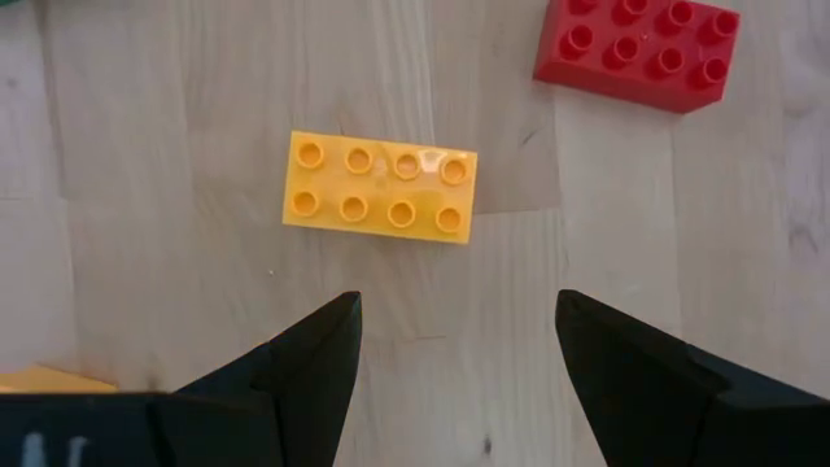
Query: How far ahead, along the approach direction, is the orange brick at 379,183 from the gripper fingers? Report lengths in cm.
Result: Looks like 3.9 centimeters.
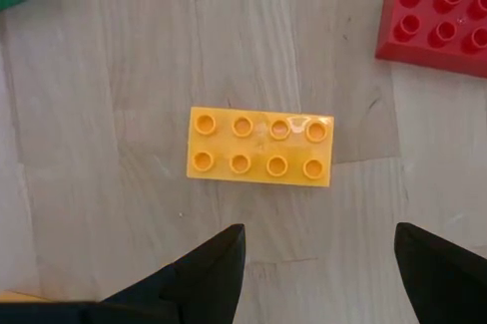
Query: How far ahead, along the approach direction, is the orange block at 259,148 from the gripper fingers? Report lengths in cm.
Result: Looks like 3.9 centimeters.
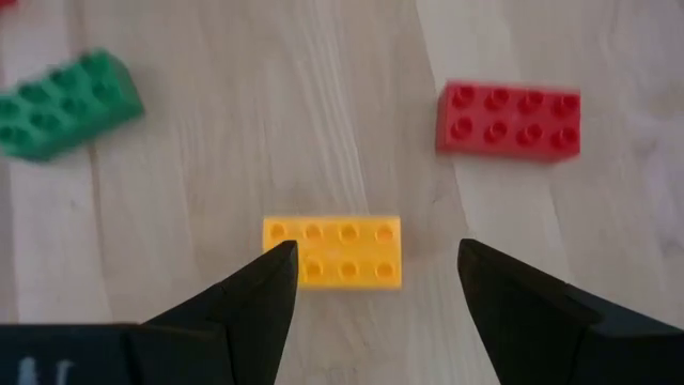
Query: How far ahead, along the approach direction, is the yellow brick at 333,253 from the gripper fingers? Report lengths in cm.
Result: Looks like 3.9 centimeters.
